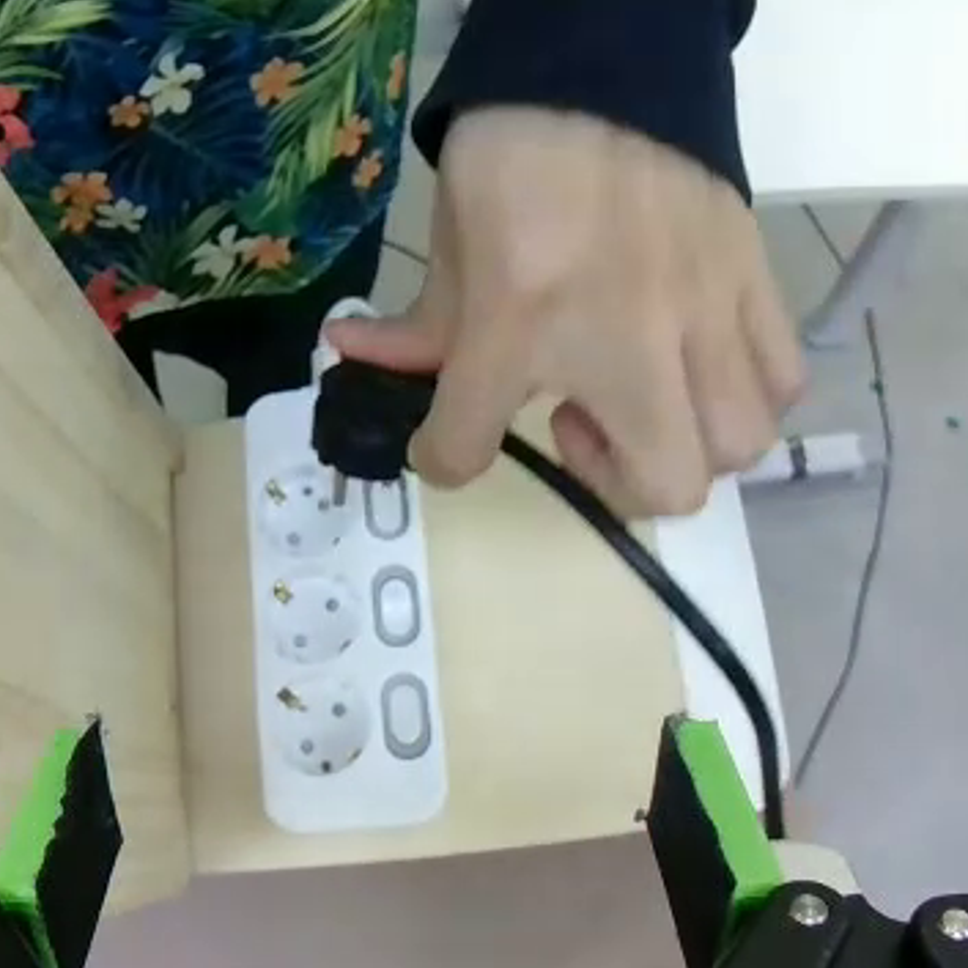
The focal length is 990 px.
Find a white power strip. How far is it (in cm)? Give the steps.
Position in the image: (352, 749)
Edge pixels: (256, 614), (429, 602)
Apparent span = √((429 − 256)² + (614 − 602)²) = 173 px
Physical span ≈ 6.6 cm
Distance = focal length × physical span / apparent span = 990 × 6.6 / 173 = 37.8 cm
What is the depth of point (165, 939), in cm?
41.8
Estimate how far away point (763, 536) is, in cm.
135.5
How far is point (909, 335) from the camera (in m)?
1.436
